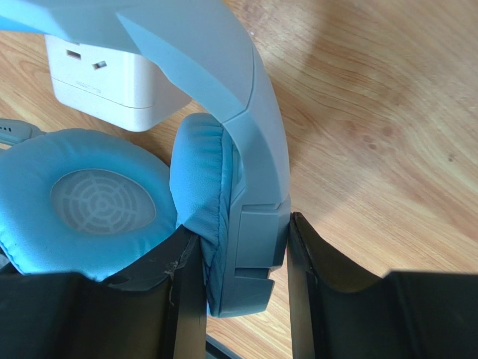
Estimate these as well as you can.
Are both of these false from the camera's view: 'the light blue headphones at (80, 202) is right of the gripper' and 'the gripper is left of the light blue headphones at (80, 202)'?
yes
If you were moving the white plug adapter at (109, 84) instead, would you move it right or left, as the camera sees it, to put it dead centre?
right
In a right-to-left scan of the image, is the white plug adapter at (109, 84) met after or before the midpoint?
after
